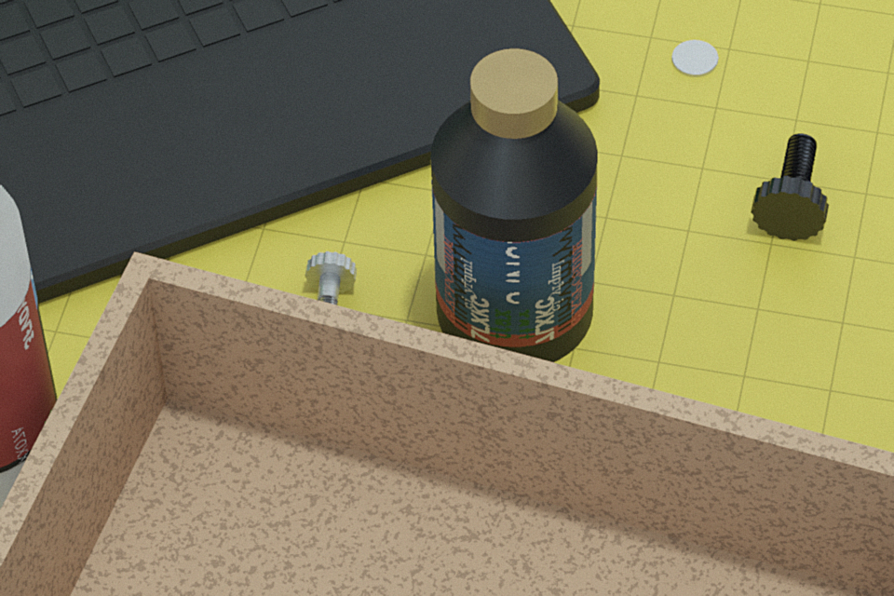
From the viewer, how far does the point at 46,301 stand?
1.165 meters

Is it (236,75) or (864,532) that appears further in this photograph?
(236,75)

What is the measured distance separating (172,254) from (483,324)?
5.20 inches

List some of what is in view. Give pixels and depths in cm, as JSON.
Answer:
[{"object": "bolt", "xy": [792, 196], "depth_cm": 115.7}]

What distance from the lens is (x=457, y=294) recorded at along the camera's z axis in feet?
3.677

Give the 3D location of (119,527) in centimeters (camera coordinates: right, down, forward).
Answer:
(-11.7, 8.2, 110.0)

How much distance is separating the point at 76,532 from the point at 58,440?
0.050m

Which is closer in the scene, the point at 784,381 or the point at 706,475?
the point at 706,475

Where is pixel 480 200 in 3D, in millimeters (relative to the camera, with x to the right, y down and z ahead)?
(12, -34, 1073)

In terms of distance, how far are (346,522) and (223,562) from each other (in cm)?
4.6

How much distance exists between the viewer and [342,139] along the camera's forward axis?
1.199m

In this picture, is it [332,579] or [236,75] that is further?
[236,75]

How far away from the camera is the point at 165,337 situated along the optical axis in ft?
3.621

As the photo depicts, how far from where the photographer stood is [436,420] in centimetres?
108.6

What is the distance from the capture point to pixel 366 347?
106.6 cm

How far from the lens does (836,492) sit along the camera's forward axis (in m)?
1.038

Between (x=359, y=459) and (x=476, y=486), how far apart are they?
4.4 cm

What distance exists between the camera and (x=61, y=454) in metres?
1.036
